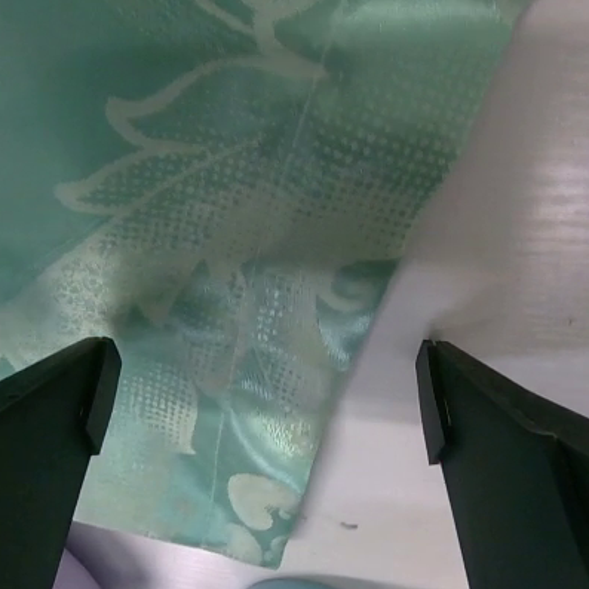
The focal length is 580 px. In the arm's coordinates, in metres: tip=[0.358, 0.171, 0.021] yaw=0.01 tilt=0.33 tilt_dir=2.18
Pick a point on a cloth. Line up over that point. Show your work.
Cloth: at (171, 140)
Going straight down, the gripper lands at: (265, 351)
Gap right in the picture ≈ -0.018 m
Gap up in the picture ≈ 0.056 m
Picture right, in the arm's axes = (cos(yaw), sin(yaw)) = (cos(0.01), sin(0.01)) = (1.000, 0.010)
Picture up, in the arm's axes = (-sin(yaw), cos(yaw)) = (-0.010, 1.000)
Move = gap right × picture right + gap up × picture up = -0.018 × (1.000, 0.010) + 0.056 × (-0.010, 1.000) = (-0.019, 0.056) m
New position = tip + move = (0.358, 0.171) + (-0.019, 0.056) = (0.339, 0.227) m
Distance to move = √((-0.019)² + 0.056²) = 0.059 m
Lined up to begin with (within 0.02 m)? 0.059 ≥ 0.02, so no
